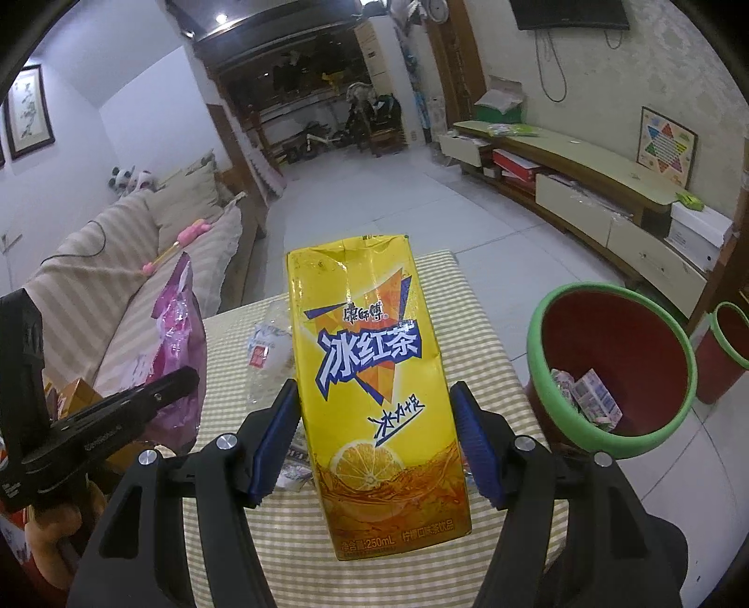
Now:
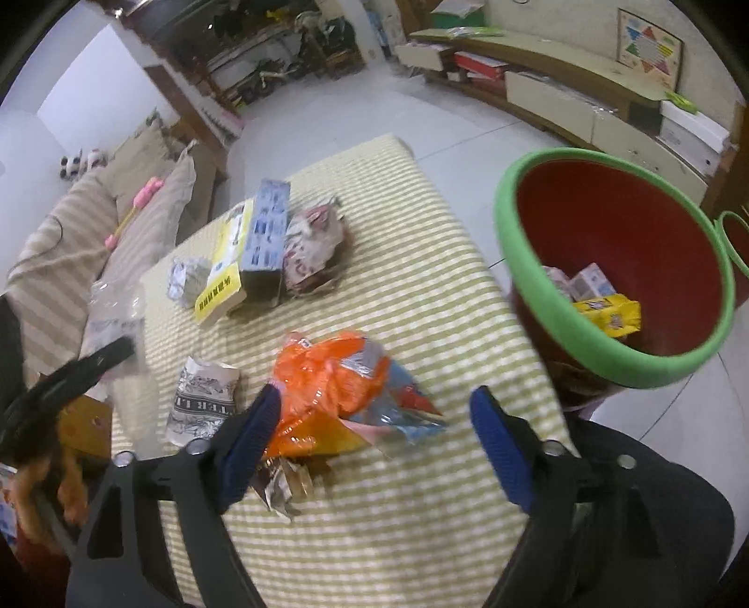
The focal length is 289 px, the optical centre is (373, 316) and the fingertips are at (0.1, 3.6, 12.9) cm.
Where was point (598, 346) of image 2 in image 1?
[584, 433]
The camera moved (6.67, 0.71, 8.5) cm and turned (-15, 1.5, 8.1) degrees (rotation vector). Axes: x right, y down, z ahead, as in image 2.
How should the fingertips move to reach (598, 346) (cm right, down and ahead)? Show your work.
In image 1: (584, 433)
Lens distortion: too large to triangulate
Depth ≈ 13.2 cm
Right of the camera ≈ 13.4 cm
Down from the camera ≈ 1.8 cm
Offset = (right, down, depth) − fingertips = (13.4, 1.8, 13.2) − (0.1, 3.6, 12.9) = (13.3, -1.8, 0.3) cm
Between the fingers? no
